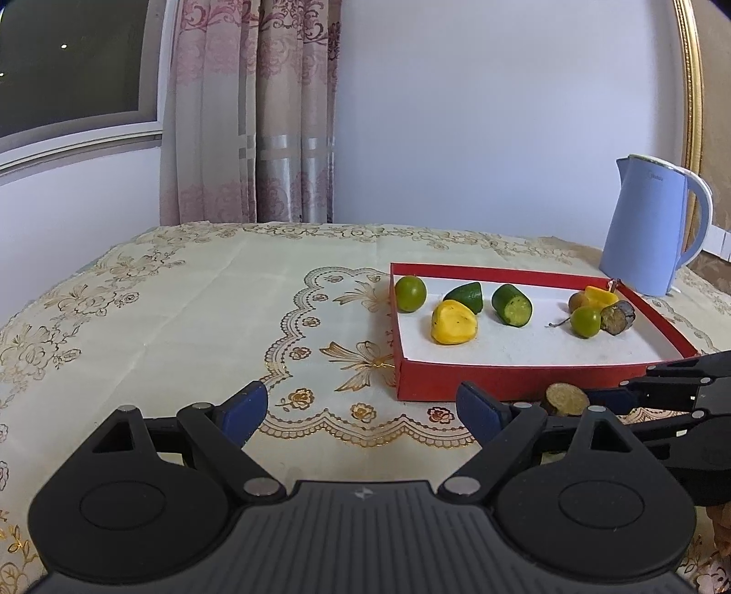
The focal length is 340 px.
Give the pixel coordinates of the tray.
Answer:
(457, 388)

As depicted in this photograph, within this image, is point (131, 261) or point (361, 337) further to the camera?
point (131, 261)

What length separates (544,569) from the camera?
0.117 ft

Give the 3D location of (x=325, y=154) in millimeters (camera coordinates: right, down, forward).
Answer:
(-128, -517, 1100)

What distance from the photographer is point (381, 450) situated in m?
0.193

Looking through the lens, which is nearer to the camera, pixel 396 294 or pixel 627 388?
pixel 627 388

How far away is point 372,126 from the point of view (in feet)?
3.886

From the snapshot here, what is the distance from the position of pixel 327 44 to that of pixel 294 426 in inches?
47.19

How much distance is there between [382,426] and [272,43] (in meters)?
0.951

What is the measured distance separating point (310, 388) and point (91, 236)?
815 millimetres

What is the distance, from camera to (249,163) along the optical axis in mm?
825

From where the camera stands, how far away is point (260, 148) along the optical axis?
2.762ft

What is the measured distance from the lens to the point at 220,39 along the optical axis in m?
0.606

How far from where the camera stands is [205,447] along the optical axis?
0.234 ft

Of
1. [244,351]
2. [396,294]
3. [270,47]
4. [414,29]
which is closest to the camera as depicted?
[244,351]

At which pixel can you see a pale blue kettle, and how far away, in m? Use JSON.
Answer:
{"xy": [649, 237], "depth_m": 0.410}

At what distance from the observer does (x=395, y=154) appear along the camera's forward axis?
120.3 centimetres

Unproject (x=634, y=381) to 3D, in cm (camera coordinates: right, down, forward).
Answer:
(17.3, 4.9, 16.3)

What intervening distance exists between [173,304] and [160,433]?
301 millimetres

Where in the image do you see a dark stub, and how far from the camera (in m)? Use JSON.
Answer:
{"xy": [617, 316], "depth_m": 0.300}
